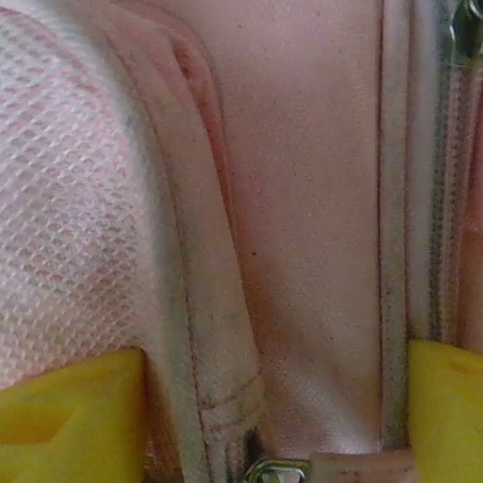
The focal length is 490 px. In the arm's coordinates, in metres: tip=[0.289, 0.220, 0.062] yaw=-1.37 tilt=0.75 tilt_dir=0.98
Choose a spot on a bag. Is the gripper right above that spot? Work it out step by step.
Bag: at (188, 127)
Where the gripper would land: (277, 372)
Gap right in the picture ≈ -0.006 m
Gap up in the picture ≈ 0.046 m
Picture right, in the arm's axes = (cos(yaw), sin(yaw)) = (cos(-1.37), sin(-1.37)) = (0.199, -0.980)
Picture up, in the arm's axes = (-sin(yaw), cos(yaw)) = (0.980, 0.199)
Move = gap right × picture right + gap up × picture up = -0.006 × (0.199, -0.980) + 0.046 × (0.980, 0.199) = (0.044, 0.015) m
Goal = tip + move = (0.289, 0.220) + (0.044, 0.015) = (0.333, 0.235) m
Distance to move = √(0.044² + 0.015²) = 0.046 m
Lined up (within 0.02 m)? 0.046 ≥ 0.02, so no
